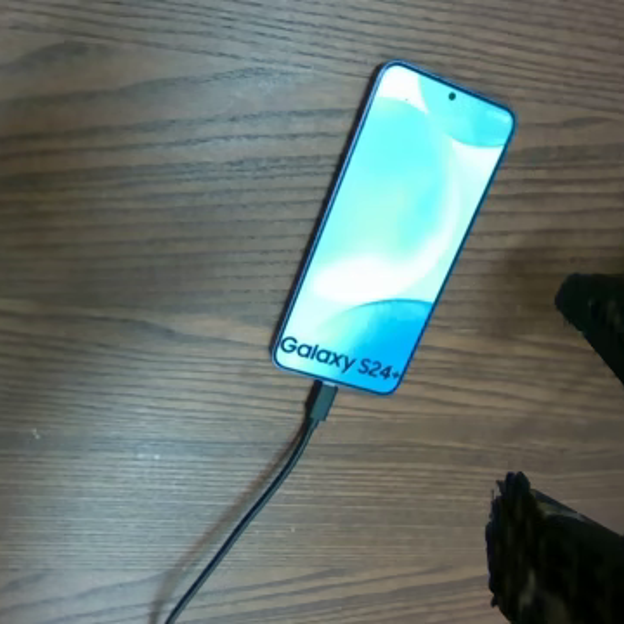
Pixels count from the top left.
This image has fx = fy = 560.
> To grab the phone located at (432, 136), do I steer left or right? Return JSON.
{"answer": "right"}
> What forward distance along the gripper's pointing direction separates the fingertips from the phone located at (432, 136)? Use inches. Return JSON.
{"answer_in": 8.4}
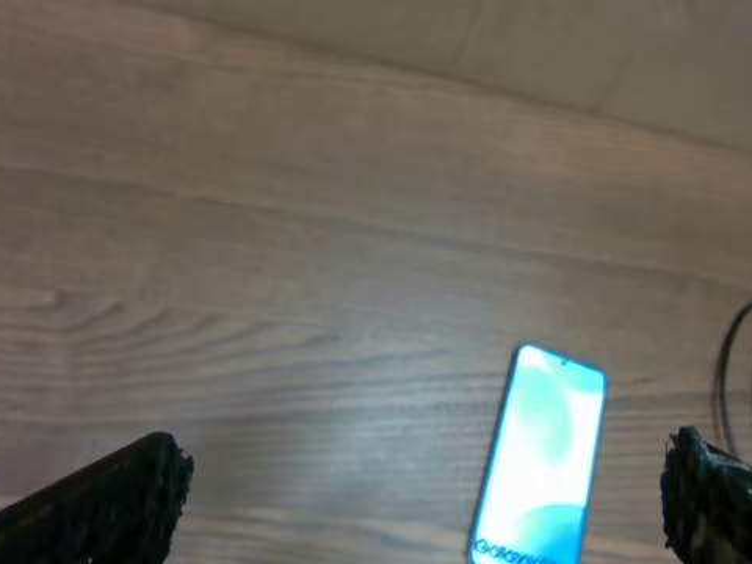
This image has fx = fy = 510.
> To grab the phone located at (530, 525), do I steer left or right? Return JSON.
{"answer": "right"}
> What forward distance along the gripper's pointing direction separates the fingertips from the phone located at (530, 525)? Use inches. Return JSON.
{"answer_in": 6.7}
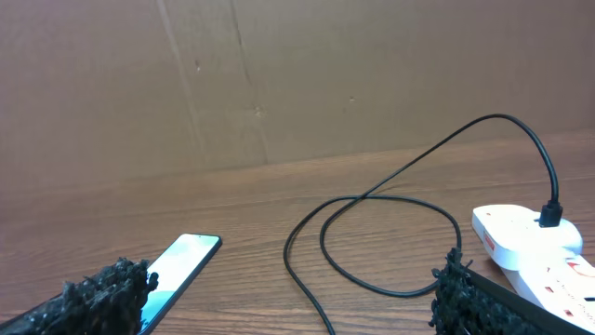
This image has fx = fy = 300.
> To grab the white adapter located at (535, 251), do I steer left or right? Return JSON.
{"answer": "right"}
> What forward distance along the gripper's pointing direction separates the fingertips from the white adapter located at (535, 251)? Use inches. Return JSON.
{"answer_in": 5.4}
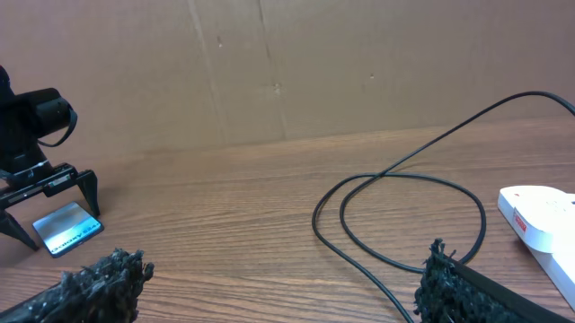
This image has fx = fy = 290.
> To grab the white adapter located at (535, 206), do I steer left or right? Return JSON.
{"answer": "right"}
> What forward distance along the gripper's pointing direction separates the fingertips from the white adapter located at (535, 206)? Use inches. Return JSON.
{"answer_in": 6.2}
